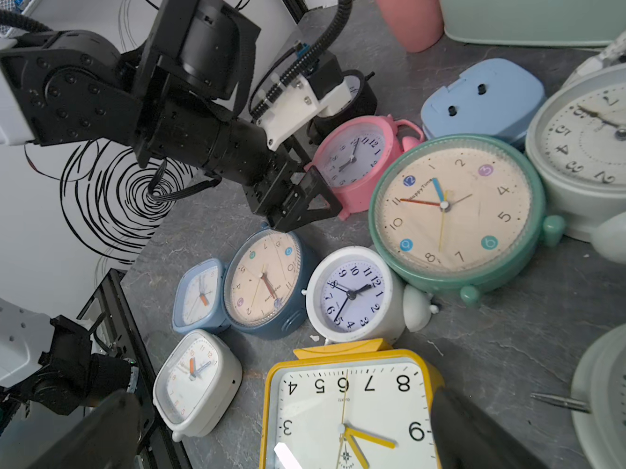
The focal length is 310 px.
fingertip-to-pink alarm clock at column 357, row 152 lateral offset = 8.0 cm to the right.
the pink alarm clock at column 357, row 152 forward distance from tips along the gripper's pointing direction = 29.2 cm.
